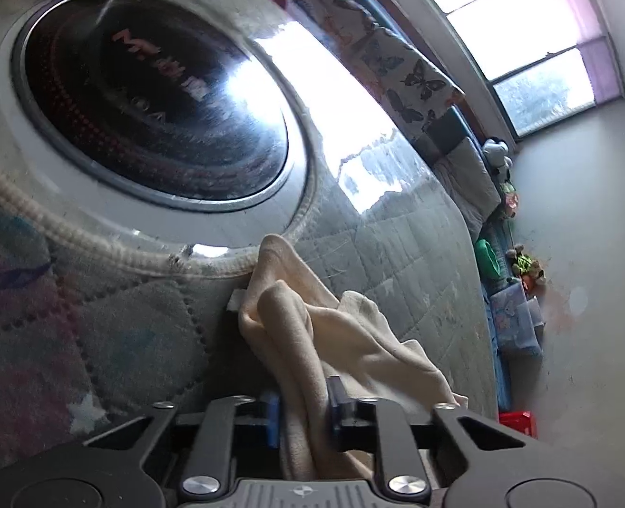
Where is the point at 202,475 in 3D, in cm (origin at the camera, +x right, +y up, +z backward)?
(-2.3, -4.5, -6.0)

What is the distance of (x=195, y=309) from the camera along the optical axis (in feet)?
0.531

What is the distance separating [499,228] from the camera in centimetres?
239.1

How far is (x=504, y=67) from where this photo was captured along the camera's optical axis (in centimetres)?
235.5

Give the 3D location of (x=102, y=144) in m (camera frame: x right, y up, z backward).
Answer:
(-0.109, 0.061, -0.158)

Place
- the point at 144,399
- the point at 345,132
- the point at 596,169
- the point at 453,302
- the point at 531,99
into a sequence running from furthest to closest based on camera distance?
the point at 531,99 > the point at 596,169 > the point at 453,302 > the point at 345,132 > the point at 144,399

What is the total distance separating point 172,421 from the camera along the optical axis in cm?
8.4

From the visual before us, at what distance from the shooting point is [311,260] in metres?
0.246

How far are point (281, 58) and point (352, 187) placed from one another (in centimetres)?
17.7

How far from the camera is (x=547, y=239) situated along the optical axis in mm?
2225

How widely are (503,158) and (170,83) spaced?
8.238ft

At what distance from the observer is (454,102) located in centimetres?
179.9

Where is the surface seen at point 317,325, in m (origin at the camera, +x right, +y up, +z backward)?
(0.002, -0.038, -0.188)

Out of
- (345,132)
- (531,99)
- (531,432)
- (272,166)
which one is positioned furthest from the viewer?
(531,99)

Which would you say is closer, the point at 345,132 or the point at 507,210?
the point at 345,132

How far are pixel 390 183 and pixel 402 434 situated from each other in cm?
39.3

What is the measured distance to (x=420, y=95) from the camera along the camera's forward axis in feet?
5.739

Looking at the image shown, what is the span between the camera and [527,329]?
1786 mm

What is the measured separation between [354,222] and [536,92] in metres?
3.230

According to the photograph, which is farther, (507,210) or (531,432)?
(507,210)

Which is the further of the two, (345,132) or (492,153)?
(492,153)

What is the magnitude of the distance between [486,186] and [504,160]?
0.273 meters

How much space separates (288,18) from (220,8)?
0.177 m
